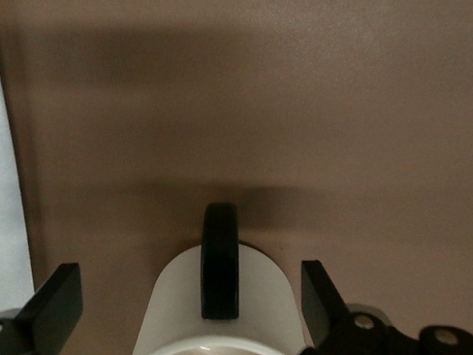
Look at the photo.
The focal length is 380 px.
fingers-to-mug @ x=220, y=312 vertical offset, tool frame	down 0.015 metres
the mug @ x=220, y=312 lateral position vs fingertips	right 0.012 metres
